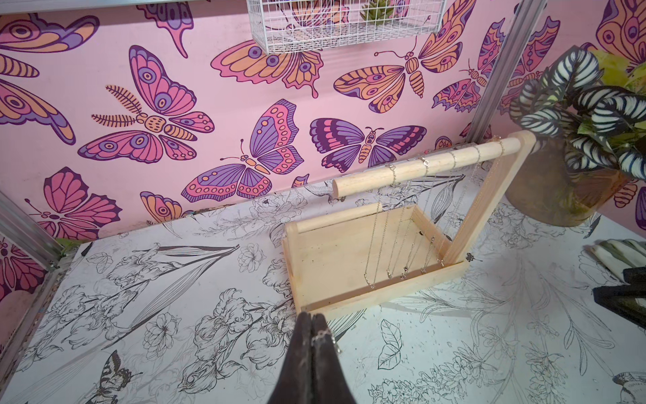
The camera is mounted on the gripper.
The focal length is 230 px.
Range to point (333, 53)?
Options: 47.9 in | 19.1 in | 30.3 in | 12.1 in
19.1 in
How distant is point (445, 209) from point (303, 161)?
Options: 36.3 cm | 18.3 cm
36.3 cm
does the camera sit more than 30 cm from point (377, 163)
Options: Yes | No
Yes
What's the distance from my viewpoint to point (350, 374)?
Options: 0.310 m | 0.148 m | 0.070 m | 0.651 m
0.310 m
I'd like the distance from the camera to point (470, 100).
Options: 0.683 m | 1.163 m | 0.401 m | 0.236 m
0.683 m
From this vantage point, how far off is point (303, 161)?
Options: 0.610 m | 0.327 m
0.610 m
